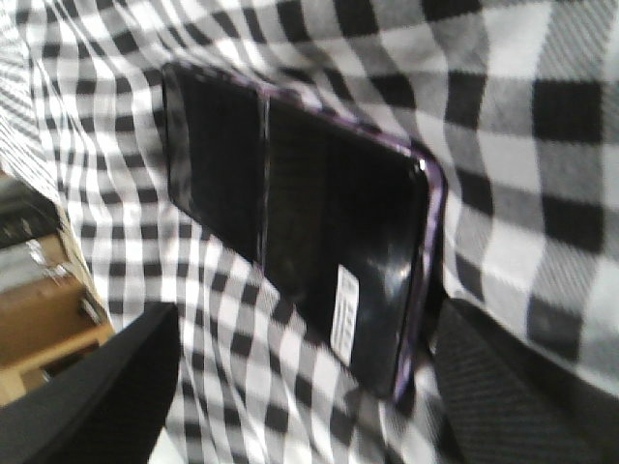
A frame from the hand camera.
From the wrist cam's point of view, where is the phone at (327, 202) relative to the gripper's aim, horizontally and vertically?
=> 0.5 cm to the right, then 2.5 cm up.
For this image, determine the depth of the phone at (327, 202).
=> 13.9 cm.
